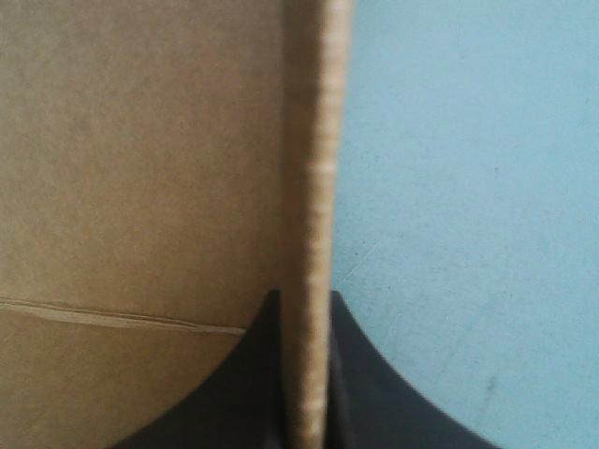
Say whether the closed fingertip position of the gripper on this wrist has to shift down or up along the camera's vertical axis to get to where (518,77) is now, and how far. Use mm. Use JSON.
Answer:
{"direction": "up", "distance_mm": 126}

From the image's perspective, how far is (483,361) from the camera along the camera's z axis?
30.7cm

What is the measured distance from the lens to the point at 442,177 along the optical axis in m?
0.334

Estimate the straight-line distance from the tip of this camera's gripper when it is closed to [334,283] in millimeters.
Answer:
200

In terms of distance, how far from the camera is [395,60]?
0.353 metres

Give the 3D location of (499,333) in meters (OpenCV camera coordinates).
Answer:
(0.134, 0.087, 0.311)

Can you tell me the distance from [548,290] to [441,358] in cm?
8.7

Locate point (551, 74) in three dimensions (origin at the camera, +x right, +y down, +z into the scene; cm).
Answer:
(19.0, -9.6, 34.9)

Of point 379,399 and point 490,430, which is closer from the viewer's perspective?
point 379,399

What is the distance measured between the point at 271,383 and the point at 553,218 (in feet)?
1.014

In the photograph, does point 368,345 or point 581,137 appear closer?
point 368,345

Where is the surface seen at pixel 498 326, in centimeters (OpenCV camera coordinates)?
(13.4, 8.3, 31.1)

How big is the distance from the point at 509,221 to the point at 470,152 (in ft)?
0.184

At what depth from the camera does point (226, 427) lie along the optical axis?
0.063m

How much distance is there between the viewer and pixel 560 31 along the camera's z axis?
1.172ft

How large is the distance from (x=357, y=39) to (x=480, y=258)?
18.6 centimetres

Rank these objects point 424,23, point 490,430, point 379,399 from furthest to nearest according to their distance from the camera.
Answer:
point 424,23, point 490,430, point 379,399

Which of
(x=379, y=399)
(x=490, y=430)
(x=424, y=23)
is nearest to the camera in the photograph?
(x=379, y=399)

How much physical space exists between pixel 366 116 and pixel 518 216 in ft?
0.421

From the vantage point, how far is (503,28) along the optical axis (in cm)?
35.8

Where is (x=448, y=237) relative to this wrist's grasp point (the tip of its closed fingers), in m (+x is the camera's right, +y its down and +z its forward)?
(0.104, -0.008, 0.202)

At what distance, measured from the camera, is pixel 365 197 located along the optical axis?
33.2 cm

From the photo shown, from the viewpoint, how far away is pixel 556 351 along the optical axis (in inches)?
12.13

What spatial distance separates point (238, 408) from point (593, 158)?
0.352m

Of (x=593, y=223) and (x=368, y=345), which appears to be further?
(x=593, y=223)

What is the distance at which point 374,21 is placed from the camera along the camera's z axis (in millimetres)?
361

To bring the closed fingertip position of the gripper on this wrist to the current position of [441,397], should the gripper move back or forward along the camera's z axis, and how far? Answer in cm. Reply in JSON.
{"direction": "forward", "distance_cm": 18.1}
